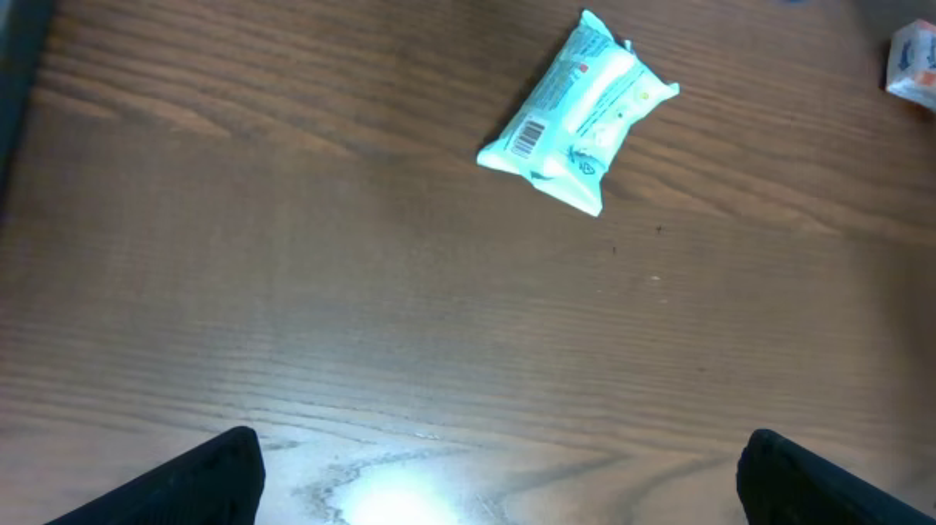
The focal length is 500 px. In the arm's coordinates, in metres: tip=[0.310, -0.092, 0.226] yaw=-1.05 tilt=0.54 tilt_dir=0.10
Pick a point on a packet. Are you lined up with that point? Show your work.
Packet: at (598, 91)
Spot straight below the gripper: (410, 341)
Offset right in the image: about 0.113 m
Offset up in the image: about 0.161 m
Image right, in the arm's axes = (cos(yaw), sin(yaw)) = (cos(-1.05), sin(-1.05)) = (0.498, -0.867)
Image up, in the arm's axes = (-sin(yaw), cos(yaw)) = (0.867, 0.498)
Move = offset right * image right + offset up * image up = 0.113 * (0.498, -0.867) + 0.161 * (0.867, 0.498) = (0.196, -0.018) m
Target = tip + move = (0.310, -0.092) + (0.196, -0.018) = (0.506, -0.110) m
Length of the move = sqrt(0.196^2 + (-0.018)^2) = 0.197 m
Lined up (within 0.02 m)? 0.197 >= 0.02, so no
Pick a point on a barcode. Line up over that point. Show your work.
Barcode: at (533, 128)
Spot straight below the gripper: (410, 341)
Offset right in the image: about 0.069 m
Offset up in the image: about 0.133 m
Image right, in the arm's axes = (cos(yaw), sin(yaw)) = (cos(-1.05), sin(-1.05)) = (0.498, -0.867)
Image up, in the arm's axes = (-sin(yaw), cos(yaw)) = (0.867, 0.498)
Move = offset right * image right + offset up * image up = 0.069 * (0.498, -0.867) + 0.133 * (0.867, 0.498) = (0.150, 0.006) m
Target = tip + move = (0.310, -0.092) + (0.150, 0.006) = (0.460, -0.086) m
Length of the move = sqrt(0.150^2 + 0.006^2) = 0.150 m
Already lined up (within 0.02 m)? 0.150 >= 0.02, so no
